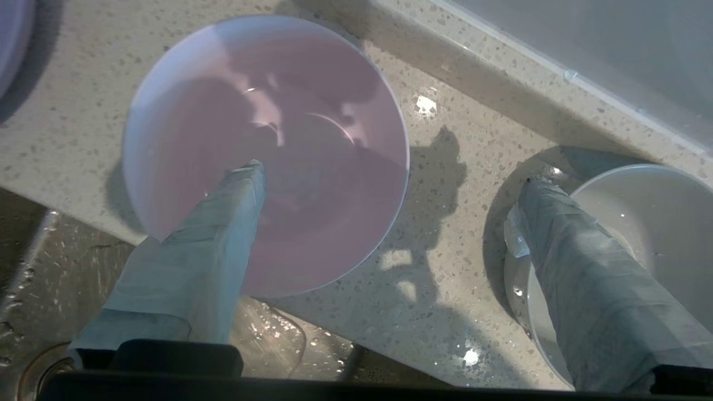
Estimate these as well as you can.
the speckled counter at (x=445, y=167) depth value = 22 centimetres
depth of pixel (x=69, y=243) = 40 centimetres
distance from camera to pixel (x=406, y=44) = 19 centimetres
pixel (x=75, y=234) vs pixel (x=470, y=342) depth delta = 19 centimetres
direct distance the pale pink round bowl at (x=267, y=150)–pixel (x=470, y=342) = 17 centimetres
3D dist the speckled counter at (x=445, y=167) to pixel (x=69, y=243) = 43 centimetres
